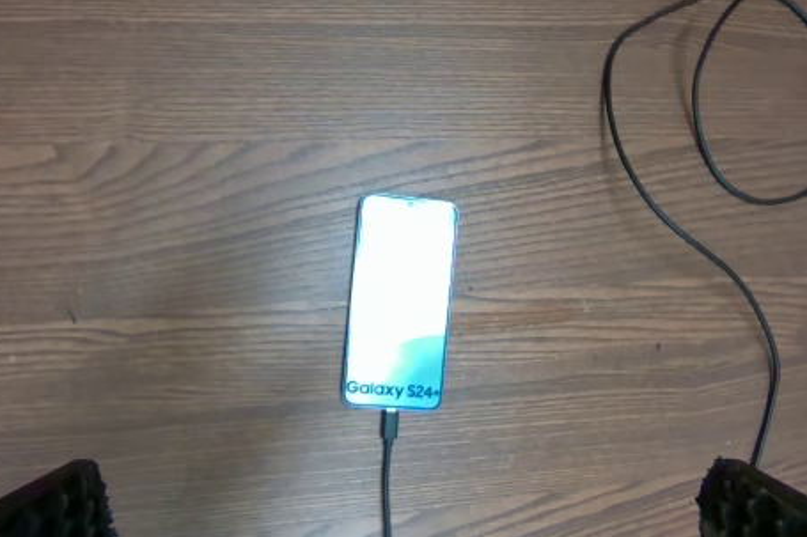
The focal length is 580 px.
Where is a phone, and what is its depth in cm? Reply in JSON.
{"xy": [407, 225], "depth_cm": 43.6}
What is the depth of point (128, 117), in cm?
41.0
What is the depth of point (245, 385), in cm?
41.8
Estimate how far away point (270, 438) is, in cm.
42.0
